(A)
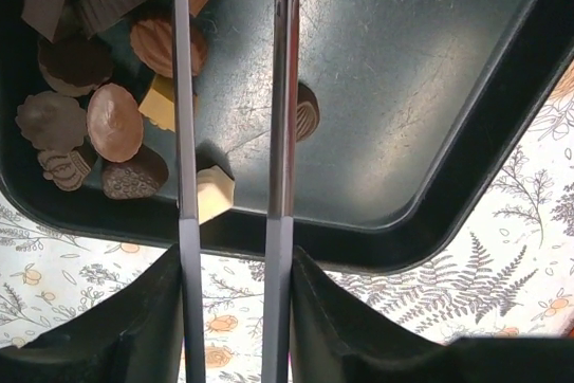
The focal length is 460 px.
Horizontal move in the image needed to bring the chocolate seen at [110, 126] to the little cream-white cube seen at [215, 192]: right.
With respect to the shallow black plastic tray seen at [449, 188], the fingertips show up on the left side of the frame.
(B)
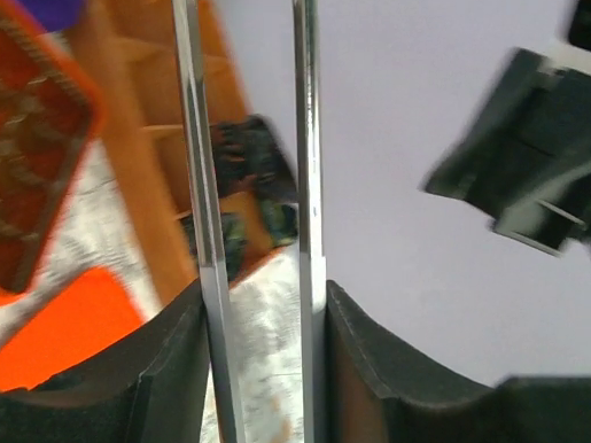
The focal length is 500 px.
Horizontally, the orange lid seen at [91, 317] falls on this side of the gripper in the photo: left
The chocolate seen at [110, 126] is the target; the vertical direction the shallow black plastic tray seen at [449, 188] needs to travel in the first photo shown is up.
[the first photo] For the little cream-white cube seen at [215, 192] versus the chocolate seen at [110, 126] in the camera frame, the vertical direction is down.
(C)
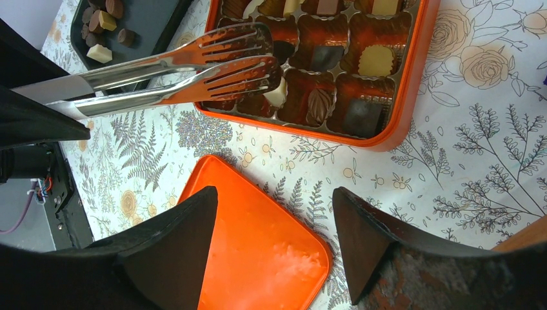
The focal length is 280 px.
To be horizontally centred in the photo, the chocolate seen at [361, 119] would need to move left.
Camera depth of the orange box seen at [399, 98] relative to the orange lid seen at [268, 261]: closer.
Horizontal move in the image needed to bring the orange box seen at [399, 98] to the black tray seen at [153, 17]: left.
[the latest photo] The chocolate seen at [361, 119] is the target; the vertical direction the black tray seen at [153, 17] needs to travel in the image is down.
